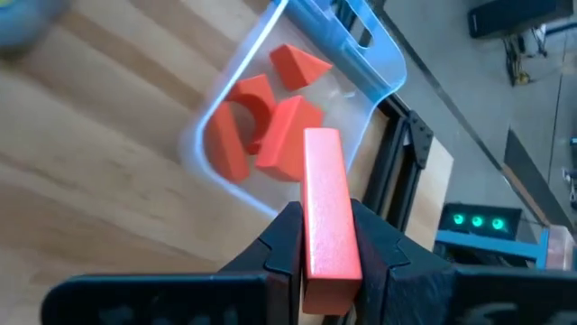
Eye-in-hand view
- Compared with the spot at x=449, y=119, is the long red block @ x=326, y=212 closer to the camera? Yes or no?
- Yes.
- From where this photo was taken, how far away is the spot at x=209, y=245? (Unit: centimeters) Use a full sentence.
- The spot at x=209, y=245 lies at roughly 24 cm from the camera.
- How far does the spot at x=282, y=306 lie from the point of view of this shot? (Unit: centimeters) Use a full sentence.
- The z-distance from the camera to the spot at x=282, y=306 is 5 cm.
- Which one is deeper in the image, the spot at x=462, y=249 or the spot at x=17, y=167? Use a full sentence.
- Of the spot at x=17, y=167 and the spot at x=462, y=249, the more distant from the viewpoint is the spot at x=462, y=249.
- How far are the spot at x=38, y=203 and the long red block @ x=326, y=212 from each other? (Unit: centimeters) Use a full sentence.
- The distance of the spot at x=38, y=203 from the long red block @ x=326, y=212 is about 19 cm.
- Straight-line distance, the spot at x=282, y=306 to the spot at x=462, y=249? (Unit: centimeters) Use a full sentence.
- The spot at x=282, y=306 and the spot at x=462, y=249 are 164 cm apart.
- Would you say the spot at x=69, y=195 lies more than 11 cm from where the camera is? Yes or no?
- Yes.
